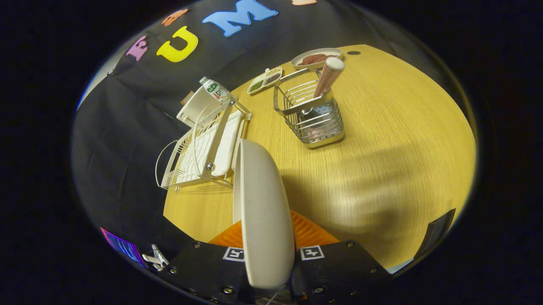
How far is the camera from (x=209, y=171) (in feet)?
0.731

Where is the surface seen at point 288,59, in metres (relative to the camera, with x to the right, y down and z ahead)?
(0.076, -0.645, 0.593)

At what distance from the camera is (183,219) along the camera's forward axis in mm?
359

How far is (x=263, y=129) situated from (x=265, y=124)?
0.017m

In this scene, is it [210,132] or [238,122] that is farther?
[210,132]

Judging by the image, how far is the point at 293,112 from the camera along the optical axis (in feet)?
0.485

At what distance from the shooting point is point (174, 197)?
1.610ft

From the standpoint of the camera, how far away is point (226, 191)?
0.293m

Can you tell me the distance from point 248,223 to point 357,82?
0.357 m

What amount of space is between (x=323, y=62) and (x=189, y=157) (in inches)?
24.90

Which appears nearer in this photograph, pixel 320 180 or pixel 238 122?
pixel 320 180

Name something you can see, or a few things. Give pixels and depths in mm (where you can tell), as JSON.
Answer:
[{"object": "dish rack", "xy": [203, 148], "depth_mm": 449}, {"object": "white plate", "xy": [263, 212], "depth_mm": 74}, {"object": "brown-filled dish", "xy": [316, 58], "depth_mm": 354}, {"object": "striped handle", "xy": [327, 76], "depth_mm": 79}, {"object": "bottle", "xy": [214, 89], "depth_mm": 439}, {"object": "desk", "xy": [403, 140]}]

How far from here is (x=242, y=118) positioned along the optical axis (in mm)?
384

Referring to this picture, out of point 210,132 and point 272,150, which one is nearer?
point 272,150

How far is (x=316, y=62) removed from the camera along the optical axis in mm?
343

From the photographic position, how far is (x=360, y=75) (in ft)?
0.779

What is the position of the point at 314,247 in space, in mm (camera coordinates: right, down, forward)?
(24, 63, 66)

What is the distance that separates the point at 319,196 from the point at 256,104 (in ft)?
1.229
